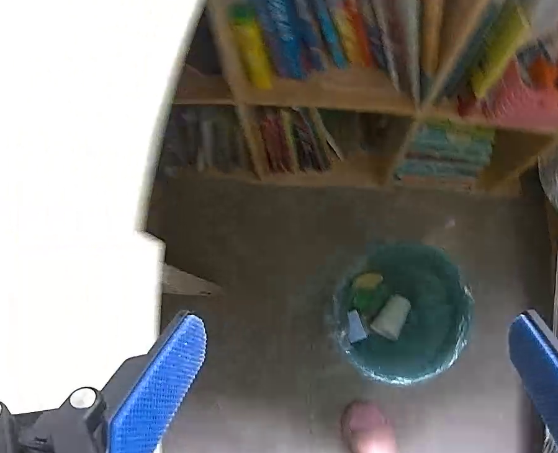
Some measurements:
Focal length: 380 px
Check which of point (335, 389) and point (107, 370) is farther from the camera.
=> point (335, 389)
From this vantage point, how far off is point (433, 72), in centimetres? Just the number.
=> 46.4
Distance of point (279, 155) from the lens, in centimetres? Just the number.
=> 83.8
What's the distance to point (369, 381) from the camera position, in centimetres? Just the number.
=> 81.2
